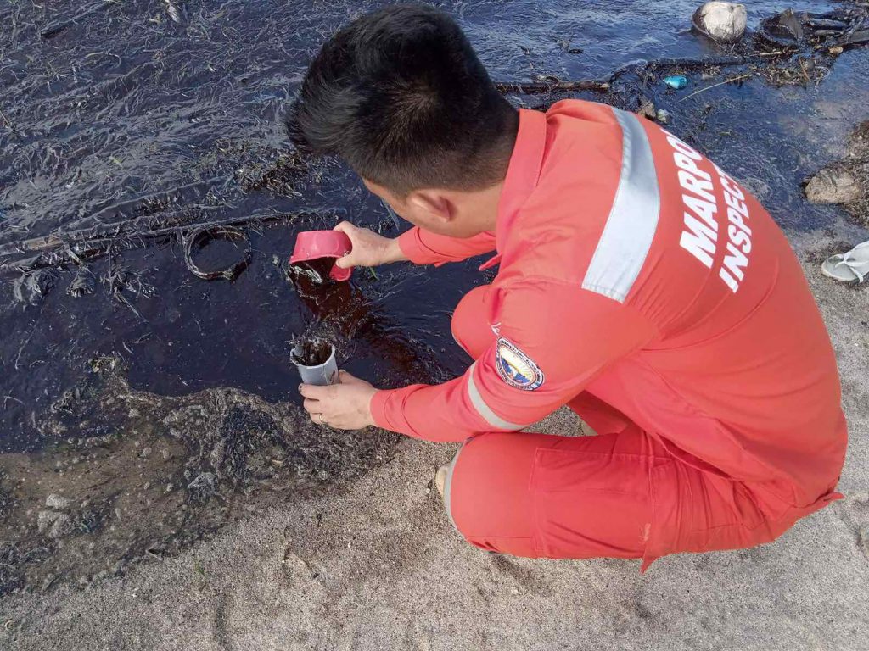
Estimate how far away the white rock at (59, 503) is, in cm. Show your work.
Opposite edges: (45, 498), (69, 506)
Real size ≈ 8.8 cm
Size in the image = √((69 - 45)² + (506 - 498)²) = 25 px
Focal length ≈ 560 px
Distance from the camera = focal length × real size / size in the image = 560 × 8.8 / 25 = 197.1 cm
